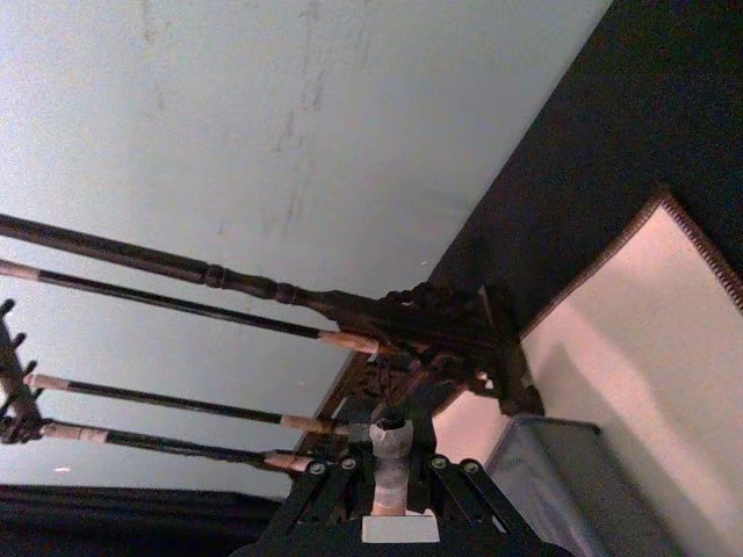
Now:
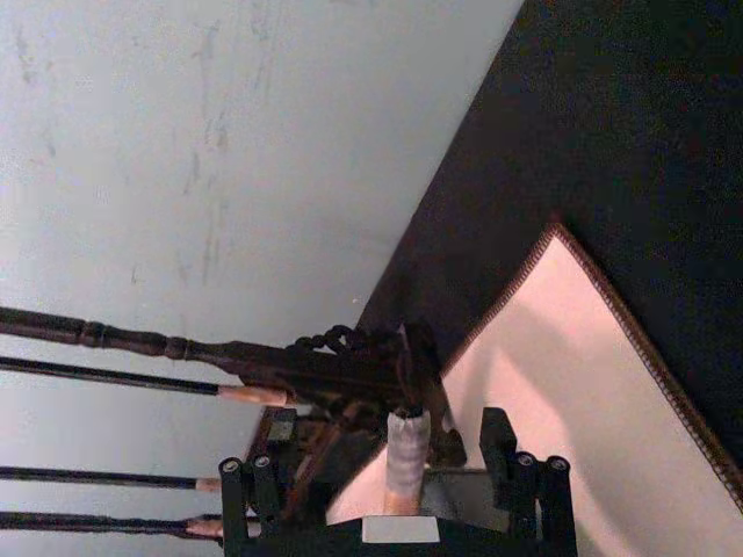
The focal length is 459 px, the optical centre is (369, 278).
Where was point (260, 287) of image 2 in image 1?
[336, 244]
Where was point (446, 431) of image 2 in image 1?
[525, 387]
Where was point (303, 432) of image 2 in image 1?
[384, 380]
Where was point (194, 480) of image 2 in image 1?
[280, 416]
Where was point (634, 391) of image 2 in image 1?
[738, 357]
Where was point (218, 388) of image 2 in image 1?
[318, 332]
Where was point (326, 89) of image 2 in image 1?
[424, 52]
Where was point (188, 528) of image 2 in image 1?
[266, 459]
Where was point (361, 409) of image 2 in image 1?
[448, 360]
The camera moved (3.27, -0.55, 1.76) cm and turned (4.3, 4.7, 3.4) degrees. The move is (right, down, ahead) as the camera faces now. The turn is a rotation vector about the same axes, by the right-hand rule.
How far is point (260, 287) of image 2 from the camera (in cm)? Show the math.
Match in image 1: (336, 244)
Lens distortion: small
With the camera's turn undone = (336, 244) rotated by (-4.3, -4.7, -3.4) degrees = (297, 282)
Parallax in x = 297 - 260 = 37 px
Pixels from centre = 297 - 369 = -72 px
Depth = (focal length * move right - pixels from centre * move ahead) / parallax = (459 * 3.27 - (-72) * 1.76) / 37 = (1500.93 - (-126.72)) / 37 = 1627.65 / 37 = 44.0 cm
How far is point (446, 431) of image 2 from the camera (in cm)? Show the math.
Match in image 1: (525, 387)
Lens distortion: small
With the camera's turn undone = (525, 387) rotated by (-4.3, -4.7, -3.4) degrees = (494, 413)
Parallax in x = 494 - 446 = 48 px
Pixels from centre = 494 - 369 = 125 px
Depth = (focal length * move right - pixels from centre * move ahead) / parallax = (459 * 3.27 - 125 * 1.76) / 48 = (1500.93 - 220) / 48 = 1280.93 / 48 = 26.7 cm
